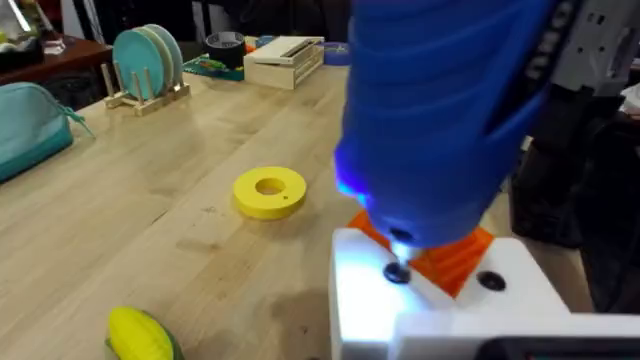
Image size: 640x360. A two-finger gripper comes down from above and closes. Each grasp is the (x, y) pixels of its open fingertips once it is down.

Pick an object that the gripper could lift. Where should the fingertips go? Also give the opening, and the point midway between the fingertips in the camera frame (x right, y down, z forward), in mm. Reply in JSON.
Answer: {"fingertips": [[228, 218], [273, 191]], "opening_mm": 71, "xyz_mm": [-79, 25, 441]}

